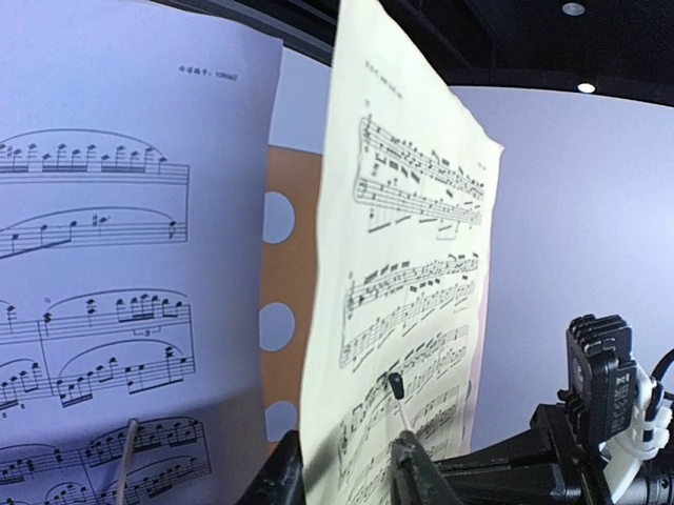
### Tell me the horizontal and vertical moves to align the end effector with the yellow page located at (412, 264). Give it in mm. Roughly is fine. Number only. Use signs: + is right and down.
(20, -39)

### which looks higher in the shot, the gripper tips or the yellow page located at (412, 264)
the yellow page located at (412, 264)

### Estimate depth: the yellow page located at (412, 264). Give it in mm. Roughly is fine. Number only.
114

